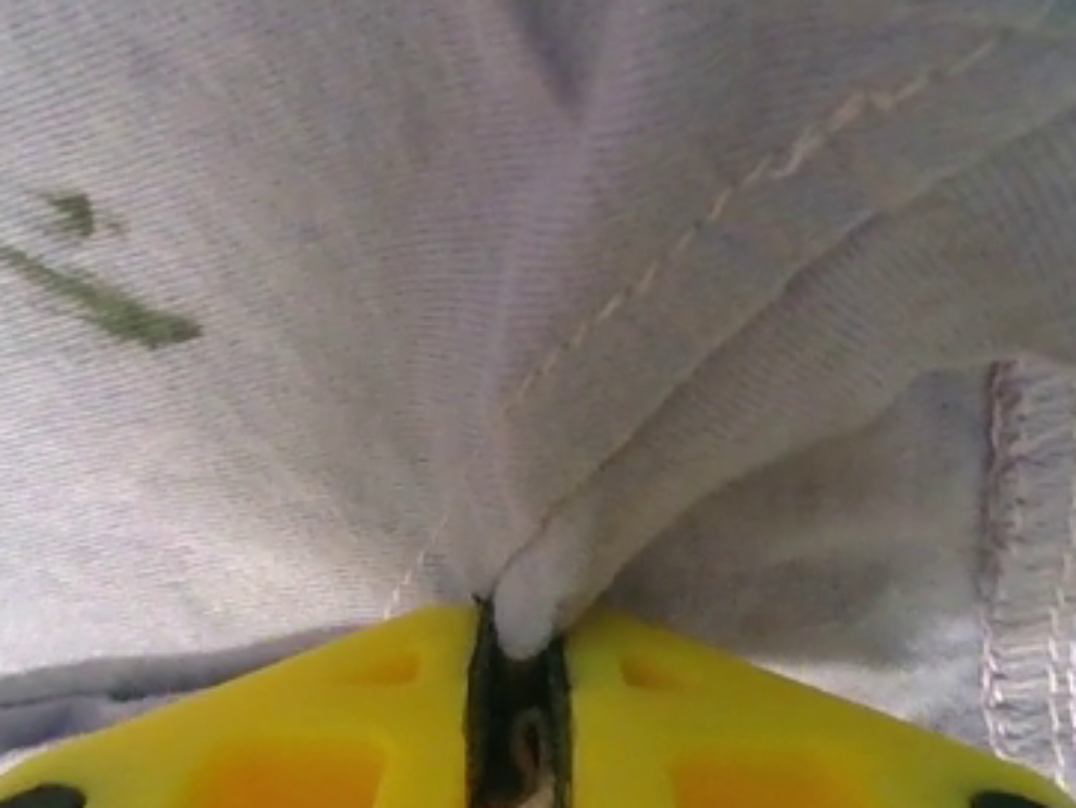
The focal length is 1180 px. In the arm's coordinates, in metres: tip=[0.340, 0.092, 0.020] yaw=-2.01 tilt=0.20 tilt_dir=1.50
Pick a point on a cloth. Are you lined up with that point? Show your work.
Cloth: at (290, 79)
Going straight down, the gripper lands at: (523, 663)
Offset right in the image ~ -0.016 m
Offset up in the image ~ 0.048 m
Image right, in the arm's axes = (cos(yaw), sin(yaw)) = (cos(-2.01), sin(-2.01)) = (-0.425, -0.905)
Image up, in the arm's axes = (-sin(yaw), cos(yaw)) = (0.905, -0.425)
Move = offset right * image right + offset up * image up = -0.016 * (-0.425, -0.905) + 0.048 * (0.905, -0.425) = (0.050, -0.006) m
Goal = tip + move = (0.340, 0.092) + (0.050, -0.006) = (0.390, 0.086) m
Length of the move = sqrt(0.050**2 + (-0.006)**2) = 0.050 m
Lined up (within 0.02 m)? 0.050 >= 0.02, so no
